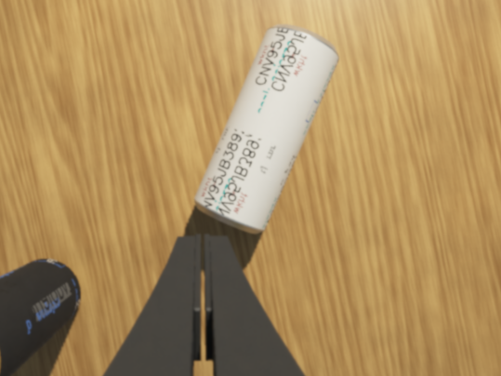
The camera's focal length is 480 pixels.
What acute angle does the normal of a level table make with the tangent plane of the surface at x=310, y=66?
69°
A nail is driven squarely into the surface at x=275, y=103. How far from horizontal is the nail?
86°
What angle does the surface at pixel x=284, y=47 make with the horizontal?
24°
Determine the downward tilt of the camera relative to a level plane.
87°
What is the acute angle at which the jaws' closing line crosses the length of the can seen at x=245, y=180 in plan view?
66°
